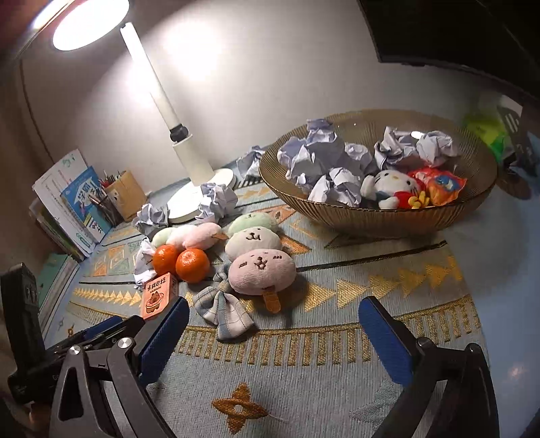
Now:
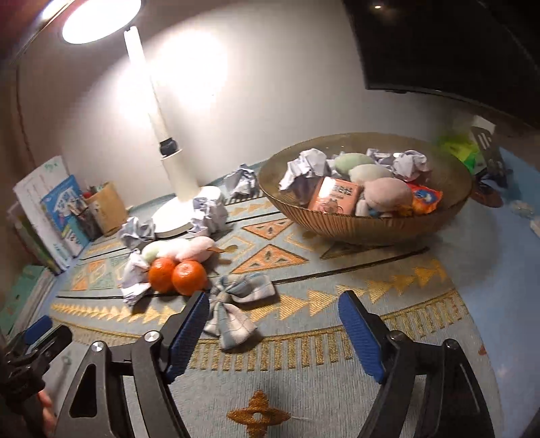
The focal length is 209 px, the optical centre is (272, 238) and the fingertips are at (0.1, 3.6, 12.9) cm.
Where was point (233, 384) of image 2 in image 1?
[221, 374]
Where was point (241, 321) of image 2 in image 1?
[239, 313]
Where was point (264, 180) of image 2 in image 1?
[267, 166]
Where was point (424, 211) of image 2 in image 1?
[444, 200]
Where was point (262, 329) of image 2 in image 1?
[256, 322]
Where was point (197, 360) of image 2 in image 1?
[193, 346]
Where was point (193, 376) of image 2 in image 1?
[188, 362]
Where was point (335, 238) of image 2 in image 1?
[340, 229]
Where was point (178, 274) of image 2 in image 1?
[181, 262]
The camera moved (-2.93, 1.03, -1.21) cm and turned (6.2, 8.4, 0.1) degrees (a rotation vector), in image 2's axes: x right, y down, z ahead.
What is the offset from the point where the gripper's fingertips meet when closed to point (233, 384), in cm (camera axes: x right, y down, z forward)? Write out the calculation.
Match in image 1: (221, 374)
Lens distortion: significant, but it mostly cancels in the depth
Corrected for the turn = (221, 374) rotated by (-6.2, -8.4, -0.1) degrees = (181, 417)
Disparity in x = 181 - 233 = -52 px
Pixels from centre = 181 - 272 = -91 px
Depth = (focal length * move right - pixels from centre * move ahead) / disparity = (209 * (-2.93) - (-91) * (-1.21)) / (-52) = (-612.37 - 110.11) / (-52) = -722.48 / (-52) = 13.9 cm
Right of the camera ~ -3.2 cm
Down from the camera ~ 12.0 cm
Offset = (right, down, depth) - fingertips = (-3.2, 12.0, 13.9) - (0.1, 3.6, 12.9) = (-3.3, 8.4, 1.0) cm
If I closed now, would that point be between the fingertips? no
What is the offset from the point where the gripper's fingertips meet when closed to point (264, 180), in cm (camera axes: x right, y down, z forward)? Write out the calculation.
Match in image 1: (267, 166)
Lens distortion: small
Corrected for the turn = (267, 166) rotated by (-6.2, -8.4, -0.1) degrees = (237, 190)
Disparity in x = 237 - 264 = -27 px
Pixels from centre = 237 - 272 = -35 px
Depth = (focal length * move right - pixels from centre * move ahead) / disparity = (209 * (-2.93) - (-35) * (-1.21)) / (-27) = (-612.37 - 42.35) / (-27) = -654.72 / (-27) = 24.2 cm
Right of the camera ~ -1.0 cm
Down from the camera ~ -7.0 cm
Offset = (right, down, depth) - fingertips = (-1.0, -7.0, 24.2) - (0.1, 3.6, 12.9) = (-1.1, -10.6, 11.3) cm
If I closed now, would that point be between the fingertips? no
